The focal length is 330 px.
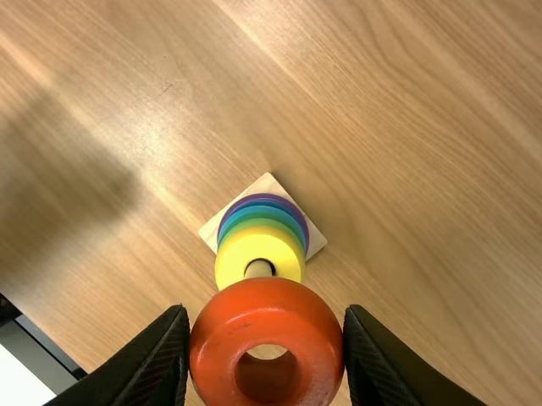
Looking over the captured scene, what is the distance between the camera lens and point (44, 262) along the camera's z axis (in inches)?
12.28

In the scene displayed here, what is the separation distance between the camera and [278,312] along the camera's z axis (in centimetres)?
8.0

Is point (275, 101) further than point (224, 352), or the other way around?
point (275, 101)

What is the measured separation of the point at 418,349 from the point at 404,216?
0.441 feet

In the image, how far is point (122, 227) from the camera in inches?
12.22

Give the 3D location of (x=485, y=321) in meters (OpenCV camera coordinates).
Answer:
(0.217, 0.116, 0.320)

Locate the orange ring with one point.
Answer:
(265, 325)

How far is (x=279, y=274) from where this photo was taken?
174 mm

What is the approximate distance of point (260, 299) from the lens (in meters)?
0.08

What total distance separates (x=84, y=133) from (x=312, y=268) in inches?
9.81

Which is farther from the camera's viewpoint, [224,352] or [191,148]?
[191,148]

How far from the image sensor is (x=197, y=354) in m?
0.08

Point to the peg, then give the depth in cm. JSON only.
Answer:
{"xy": [258, 269], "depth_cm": 16.7}

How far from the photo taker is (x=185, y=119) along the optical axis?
304mm

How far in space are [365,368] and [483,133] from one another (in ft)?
1.02

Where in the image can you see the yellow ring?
[245,249]

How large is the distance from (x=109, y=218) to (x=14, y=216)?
0.298 ft

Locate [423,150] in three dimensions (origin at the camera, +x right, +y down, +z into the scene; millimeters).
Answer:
(148, -51, 307)

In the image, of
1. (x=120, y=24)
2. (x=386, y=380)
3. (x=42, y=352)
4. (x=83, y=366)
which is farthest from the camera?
(x=42, y=352)

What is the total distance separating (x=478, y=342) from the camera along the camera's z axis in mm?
321
